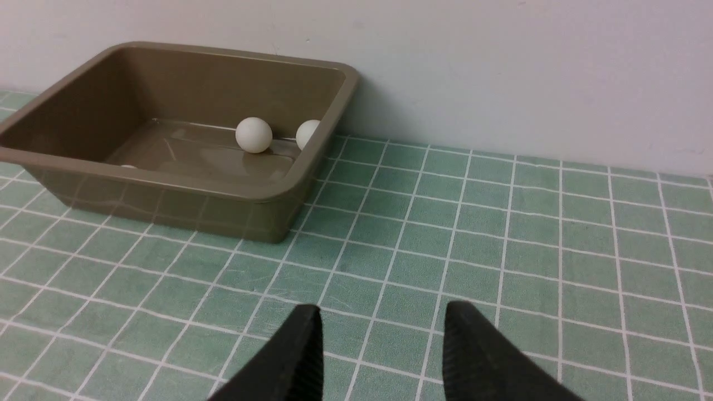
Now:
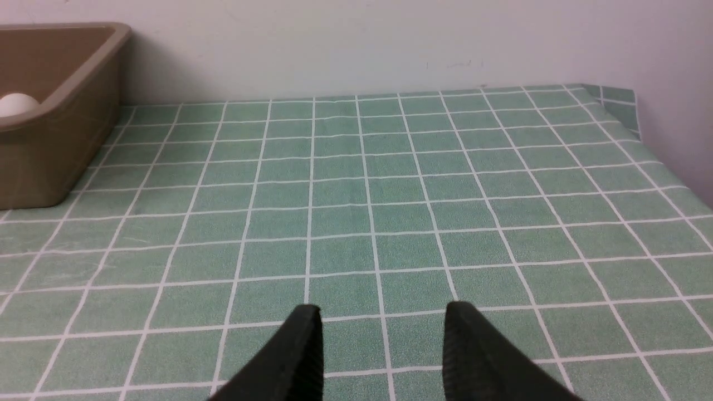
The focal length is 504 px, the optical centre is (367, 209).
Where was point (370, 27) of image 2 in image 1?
[597, 101]
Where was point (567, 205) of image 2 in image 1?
out of view
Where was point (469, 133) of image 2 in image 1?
[685, 243]
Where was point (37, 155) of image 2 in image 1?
[275, 212]
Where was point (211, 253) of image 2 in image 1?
[402, 337]
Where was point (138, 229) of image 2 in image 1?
[342, 289]
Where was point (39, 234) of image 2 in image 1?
[264, 273]
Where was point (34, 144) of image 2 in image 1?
[275, 206]
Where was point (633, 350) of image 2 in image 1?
out of view
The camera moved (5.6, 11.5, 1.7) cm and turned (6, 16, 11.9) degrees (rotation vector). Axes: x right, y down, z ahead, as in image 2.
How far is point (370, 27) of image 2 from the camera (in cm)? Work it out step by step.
In image 1: (597, 101)
Lens distortion: small
With the camera's turn undone = (597, 101) rotated by (-6, -16, -11.9) degrees = (422, 134)
Parallax in y = 134 - 27 = 107 px
Pixels from centre = 134 - 209 = -75 px
Depth = (focal length * move down - pixels from centre * move ahead) / parallax = (504 * 11.5 - (-75) * 1.7) / 107 = (5796 - (-127.5)) / 107 = 5923.5 / 107 = 55.4 cm
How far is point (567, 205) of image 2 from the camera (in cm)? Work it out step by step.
In image 1: out of view, so can't triangulate
Depth ~ 41.1 cm
